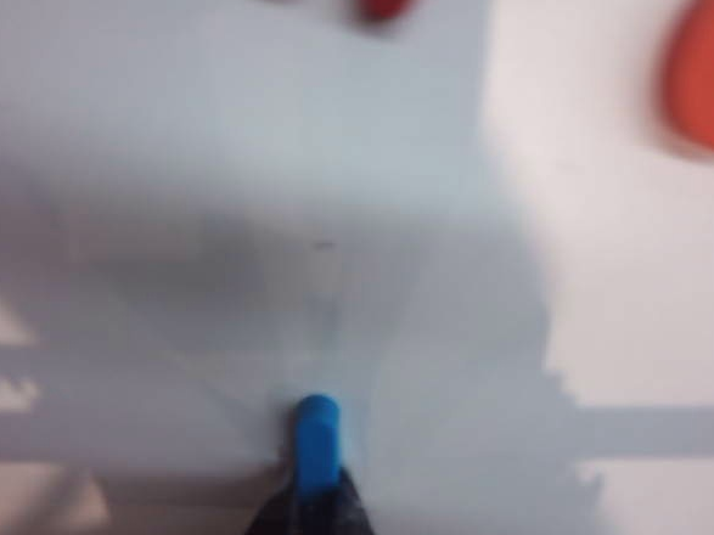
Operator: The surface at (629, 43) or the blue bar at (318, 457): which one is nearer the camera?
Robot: It looks like the surface at (629, 43) is nearer.
